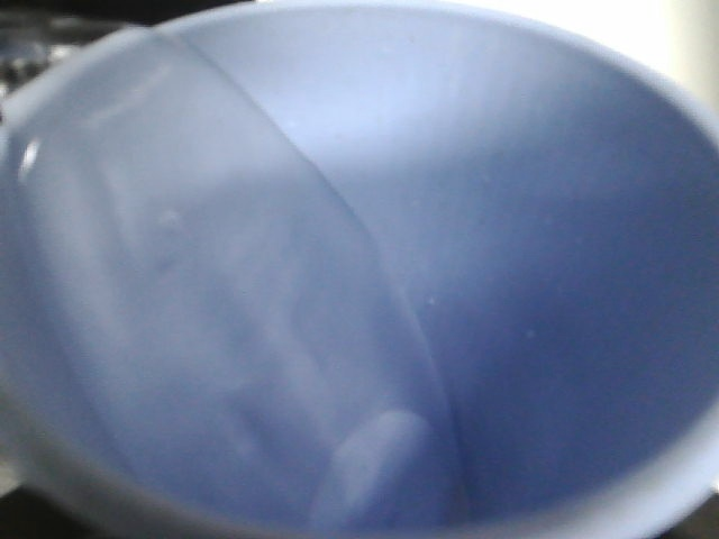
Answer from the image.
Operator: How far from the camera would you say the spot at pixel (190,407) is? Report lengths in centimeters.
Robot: 12.5 centimeters
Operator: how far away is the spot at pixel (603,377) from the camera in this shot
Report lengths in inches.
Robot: 4.9 inches
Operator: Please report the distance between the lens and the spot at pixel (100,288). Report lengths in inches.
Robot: 4.8 inches
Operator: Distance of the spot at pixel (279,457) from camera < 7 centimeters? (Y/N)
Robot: N
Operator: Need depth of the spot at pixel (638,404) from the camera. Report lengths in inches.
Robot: 4.2 inches
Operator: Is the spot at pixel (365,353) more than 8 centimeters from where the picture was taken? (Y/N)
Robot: Y
